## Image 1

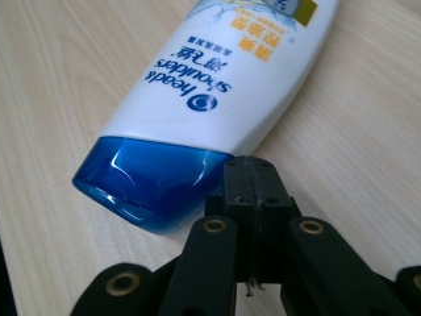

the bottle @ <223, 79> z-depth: 11.5 centimeters
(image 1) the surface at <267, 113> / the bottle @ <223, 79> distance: 2.3 centimeters
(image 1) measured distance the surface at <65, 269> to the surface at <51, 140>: 6.8 centimeters
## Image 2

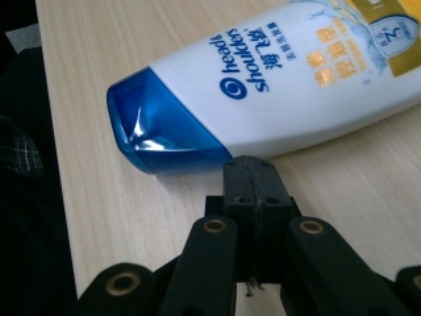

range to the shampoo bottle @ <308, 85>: 10.4 centimeters
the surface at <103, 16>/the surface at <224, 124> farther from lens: The surface at <103, 16>
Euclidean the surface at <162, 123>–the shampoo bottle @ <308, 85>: 5.6 centimeters
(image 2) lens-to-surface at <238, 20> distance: 16.0 centimeters
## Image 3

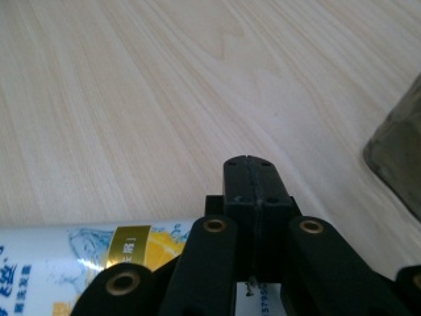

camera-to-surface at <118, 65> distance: 18.7 centimeters
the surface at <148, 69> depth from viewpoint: 18.3 centimeters
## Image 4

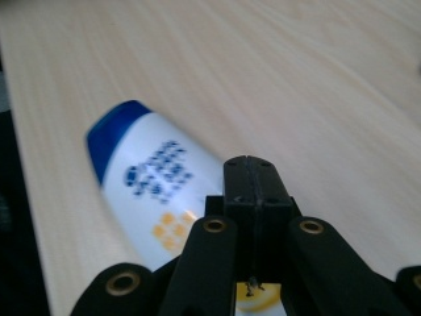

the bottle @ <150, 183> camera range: 13.8 centimeters
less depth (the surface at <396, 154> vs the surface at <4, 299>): The surface at <396, 154>
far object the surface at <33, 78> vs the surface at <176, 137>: The surface at <33, 78>
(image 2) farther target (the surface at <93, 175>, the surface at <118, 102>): The surface at <93, 175>
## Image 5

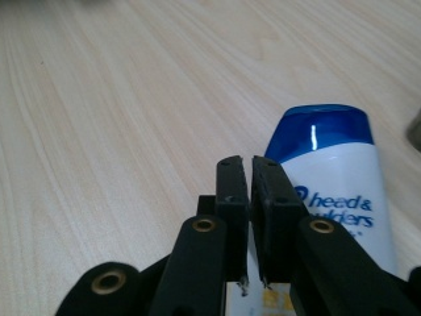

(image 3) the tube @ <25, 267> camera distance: 10.7 centimeters
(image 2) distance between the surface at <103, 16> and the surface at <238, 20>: 9.4 centimeters
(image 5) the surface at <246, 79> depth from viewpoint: 18.8 centimeters
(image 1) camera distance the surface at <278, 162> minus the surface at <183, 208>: 2.9 centimeters
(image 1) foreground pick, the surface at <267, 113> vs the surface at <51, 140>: The surface at <267, 113>
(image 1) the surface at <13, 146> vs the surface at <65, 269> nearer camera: The surface at <65, 269>
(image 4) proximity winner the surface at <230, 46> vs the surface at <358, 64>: The surface at <358, 64>
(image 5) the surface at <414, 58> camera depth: 17.8 centimeters
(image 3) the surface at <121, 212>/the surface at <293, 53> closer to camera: The surface at <121, 212>
